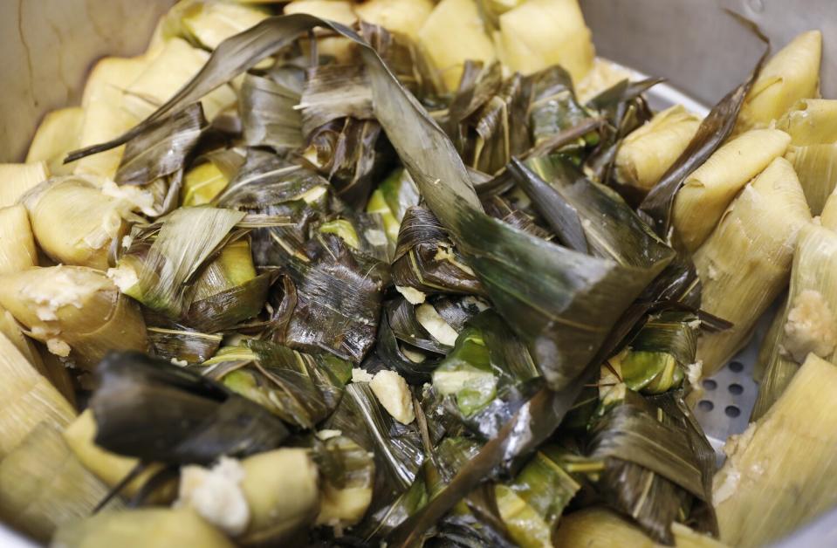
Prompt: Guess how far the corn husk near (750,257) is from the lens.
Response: 20.5 inches

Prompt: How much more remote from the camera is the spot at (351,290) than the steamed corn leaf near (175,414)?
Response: 5.2 inches

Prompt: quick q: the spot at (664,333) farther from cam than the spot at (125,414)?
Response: yes

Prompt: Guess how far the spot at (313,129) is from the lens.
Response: 22.4 inches

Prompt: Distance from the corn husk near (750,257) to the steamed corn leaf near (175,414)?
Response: 12.6 inches

